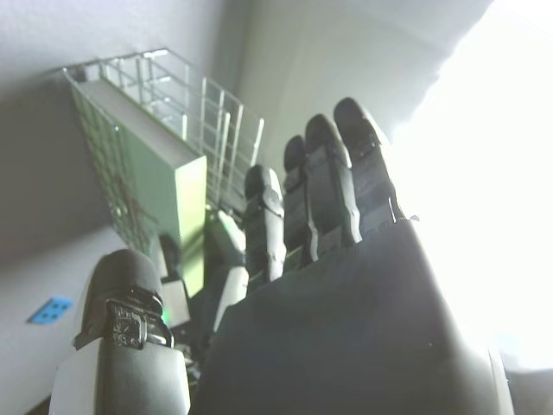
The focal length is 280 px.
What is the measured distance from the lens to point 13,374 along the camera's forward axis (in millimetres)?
467

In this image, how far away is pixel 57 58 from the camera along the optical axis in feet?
0.811

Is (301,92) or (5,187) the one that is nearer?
(5,187)

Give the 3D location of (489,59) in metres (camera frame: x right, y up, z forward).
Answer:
(0.226, 0.179, 0.316)

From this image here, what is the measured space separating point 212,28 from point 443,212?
0.418 m

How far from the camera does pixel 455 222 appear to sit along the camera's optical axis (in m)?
0.432

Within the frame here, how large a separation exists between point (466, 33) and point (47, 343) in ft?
2.582

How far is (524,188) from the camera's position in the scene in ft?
1.204

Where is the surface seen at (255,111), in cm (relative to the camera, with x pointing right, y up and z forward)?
(-6.5, 18.3, 49.3)

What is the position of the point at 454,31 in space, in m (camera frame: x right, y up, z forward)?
(0.186, 0.211, 0.318)

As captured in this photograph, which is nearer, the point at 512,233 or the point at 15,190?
the point at 15,190

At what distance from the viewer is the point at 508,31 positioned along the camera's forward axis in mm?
296

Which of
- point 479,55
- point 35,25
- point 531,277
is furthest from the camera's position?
point 531,277

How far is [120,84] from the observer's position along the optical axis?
1.025ft

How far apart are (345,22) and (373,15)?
3.7cm

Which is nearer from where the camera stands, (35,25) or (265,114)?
(35,25)

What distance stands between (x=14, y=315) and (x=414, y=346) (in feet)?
1.787

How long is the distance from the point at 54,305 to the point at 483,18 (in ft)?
2.302

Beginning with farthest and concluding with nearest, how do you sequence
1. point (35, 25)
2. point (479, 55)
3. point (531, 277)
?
point (531, 277)
point (479, 55)
point (35, 25)

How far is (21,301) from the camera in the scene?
380mm

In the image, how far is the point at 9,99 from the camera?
0.237 metres

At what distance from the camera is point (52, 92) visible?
262 millimetres
